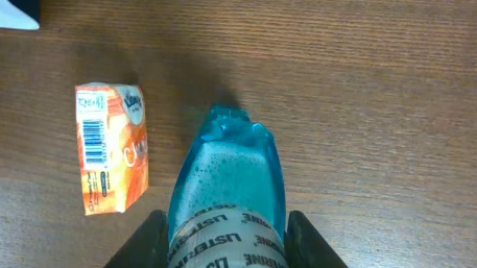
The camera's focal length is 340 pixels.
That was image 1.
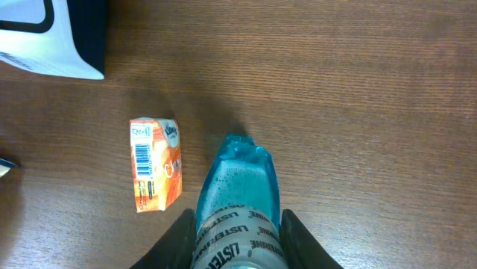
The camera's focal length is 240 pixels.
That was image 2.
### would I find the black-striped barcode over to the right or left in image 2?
left

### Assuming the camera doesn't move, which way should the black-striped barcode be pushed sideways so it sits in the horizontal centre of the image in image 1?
right

